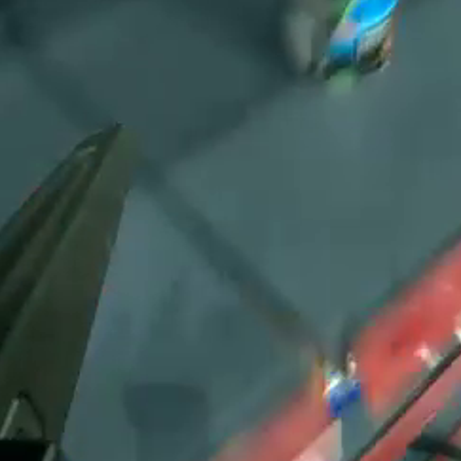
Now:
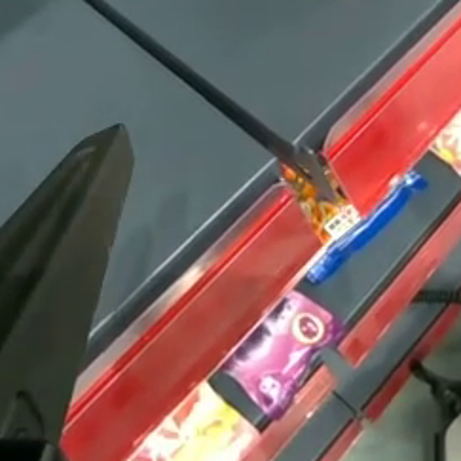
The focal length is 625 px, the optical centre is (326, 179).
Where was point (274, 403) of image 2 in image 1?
out of view
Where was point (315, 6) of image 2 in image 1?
[355, 215]
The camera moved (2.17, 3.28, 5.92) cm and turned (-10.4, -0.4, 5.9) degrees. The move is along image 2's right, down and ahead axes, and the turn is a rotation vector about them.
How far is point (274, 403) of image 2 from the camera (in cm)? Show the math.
Match in image 1: out of view, so can't triangulate
Depth ~ 58.9 cm
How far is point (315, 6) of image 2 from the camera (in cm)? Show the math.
Match in image 1: (355, 215)
Lens distortion: small
Without the rotation = (355, 215) rotated by (10.4, 0.4, -5.9) degrees = (357, 98)
Shift in y = 98 - 6 = 92 px
Pixels from centre = 98 - 179 = -81 px
Depth = (focal length * move down - pixels from centre * move ahead) / shift = (625 * 3.28 - (-81) * 5.92) / 92 = (2050 - (-479.52)) / 92 = 2529.52 / 92 = 27.5 cm
